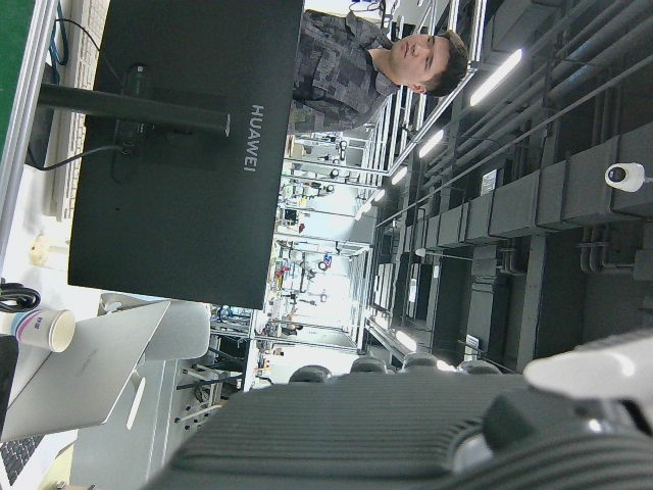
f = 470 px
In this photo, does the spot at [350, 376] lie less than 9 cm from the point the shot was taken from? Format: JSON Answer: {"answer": false}
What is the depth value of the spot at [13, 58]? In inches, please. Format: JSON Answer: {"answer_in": 16.2}
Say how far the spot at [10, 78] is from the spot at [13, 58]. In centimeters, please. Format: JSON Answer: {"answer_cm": 2.1}
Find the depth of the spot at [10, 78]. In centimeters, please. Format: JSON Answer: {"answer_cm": 42.4}
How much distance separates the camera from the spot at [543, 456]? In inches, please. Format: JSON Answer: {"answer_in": 2.7}
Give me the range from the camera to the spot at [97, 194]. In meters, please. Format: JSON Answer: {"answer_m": 0.733}
